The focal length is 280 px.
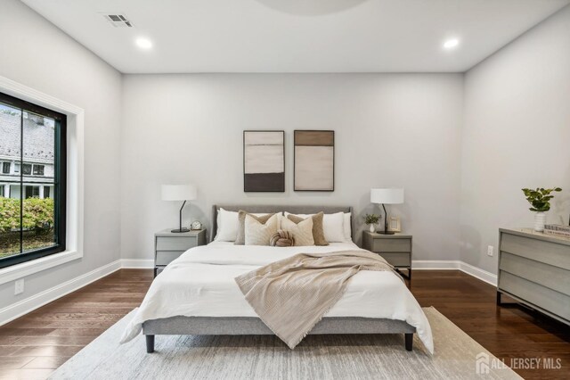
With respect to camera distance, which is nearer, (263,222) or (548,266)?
(548,266)

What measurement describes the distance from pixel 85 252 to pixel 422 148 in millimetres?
4970

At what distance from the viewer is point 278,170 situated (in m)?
4.36

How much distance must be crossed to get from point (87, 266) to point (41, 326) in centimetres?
125

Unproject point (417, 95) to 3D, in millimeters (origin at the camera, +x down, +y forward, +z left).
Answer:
(-1447, 4367, -2037)

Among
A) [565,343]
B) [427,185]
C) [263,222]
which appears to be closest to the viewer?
[565,343]

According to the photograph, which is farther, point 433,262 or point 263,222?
point 433,262

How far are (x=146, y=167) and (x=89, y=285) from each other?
1.79m

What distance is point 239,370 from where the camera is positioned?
1.93 meters

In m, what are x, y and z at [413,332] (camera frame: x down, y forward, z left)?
(1.07, 2.14, -0.97)

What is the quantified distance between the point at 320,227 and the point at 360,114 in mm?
1932

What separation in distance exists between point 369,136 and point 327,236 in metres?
1.74

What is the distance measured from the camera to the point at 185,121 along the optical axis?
14.4 ft

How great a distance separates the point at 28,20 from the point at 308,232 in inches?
145

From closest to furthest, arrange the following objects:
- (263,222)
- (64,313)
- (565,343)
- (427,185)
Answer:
(565,343) → (64,313) → (263,222) → (427,185)

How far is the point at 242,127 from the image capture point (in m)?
4.39

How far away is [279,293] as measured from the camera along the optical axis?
7.00ft

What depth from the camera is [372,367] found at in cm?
198

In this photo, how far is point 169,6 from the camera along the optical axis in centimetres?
281

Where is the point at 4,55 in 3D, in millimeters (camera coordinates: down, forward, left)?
(-1221, 2584, 2552)

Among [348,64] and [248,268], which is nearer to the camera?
[248,268]

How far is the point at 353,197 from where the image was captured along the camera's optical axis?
173 inches

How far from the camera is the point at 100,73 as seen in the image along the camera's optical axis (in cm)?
392
